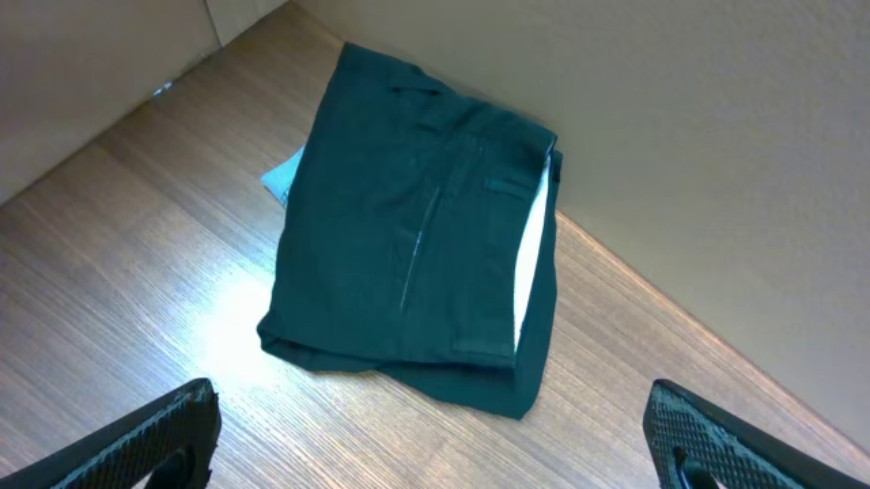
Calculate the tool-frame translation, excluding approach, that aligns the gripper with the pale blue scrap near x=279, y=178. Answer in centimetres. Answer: It's 16.2cm to the left and 6.7cm down.
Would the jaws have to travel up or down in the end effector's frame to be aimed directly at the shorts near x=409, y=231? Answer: You'd move down.
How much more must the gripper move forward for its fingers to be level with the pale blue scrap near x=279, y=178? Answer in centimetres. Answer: It's 36.9cm.
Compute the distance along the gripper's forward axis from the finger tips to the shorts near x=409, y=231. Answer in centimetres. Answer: Around 29.8cm to go.
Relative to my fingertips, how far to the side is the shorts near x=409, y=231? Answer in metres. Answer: Close to 0.024m to the left.
